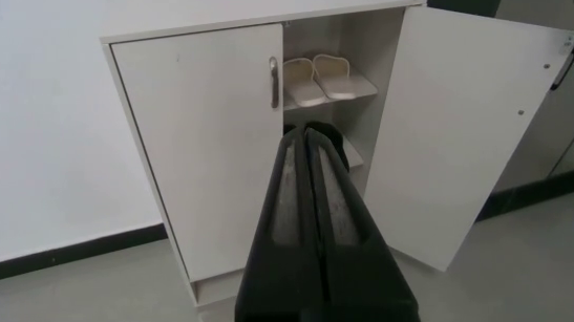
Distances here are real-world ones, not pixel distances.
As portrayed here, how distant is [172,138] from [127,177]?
45.0 centimetres

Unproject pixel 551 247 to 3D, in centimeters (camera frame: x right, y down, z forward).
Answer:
(88.4, 28.7, 117.7)

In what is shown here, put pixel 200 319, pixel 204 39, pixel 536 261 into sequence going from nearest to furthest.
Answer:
pixel 204 39 < pixel 200 319 < pixel 536 261

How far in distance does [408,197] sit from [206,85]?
1.755 feet

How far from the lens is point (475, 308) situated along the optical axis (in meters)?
1.010

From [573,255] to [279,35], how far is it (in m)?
1.257

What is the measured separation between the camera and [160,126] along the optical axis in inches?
21.15

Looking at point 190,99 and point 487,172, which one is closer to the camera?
point 190,99

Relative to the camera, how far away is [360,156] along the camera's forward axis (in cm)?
89.4

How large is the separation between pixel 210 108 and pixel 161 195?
0.198 metres

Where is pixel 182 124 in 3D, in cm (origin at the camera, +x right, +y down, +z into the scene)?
(-17.0, -5.9, 55.0)

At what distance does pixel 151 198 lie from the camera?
3.288ft

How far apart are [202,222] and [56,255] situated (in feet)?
2.006

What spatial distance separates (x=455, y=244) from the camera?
2.678 feet

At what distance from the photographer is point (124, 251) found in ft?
3.551

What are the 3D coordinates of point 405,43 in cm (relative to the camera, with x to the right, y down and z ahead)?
(20.8, -20.8, 61.0)

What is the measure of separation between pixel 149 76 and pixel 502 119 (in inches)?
22.94

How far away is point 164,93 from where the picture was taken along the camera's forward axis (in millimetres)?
507

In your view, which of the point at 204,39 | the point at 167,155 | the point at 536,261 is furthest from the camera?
the point at 536,261

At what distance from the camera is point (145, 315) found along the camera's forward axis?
0.948m

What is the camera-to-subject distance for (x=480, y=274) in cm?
108.5

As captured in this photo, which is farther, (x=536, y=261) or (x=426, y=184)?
(x=536, y=261)
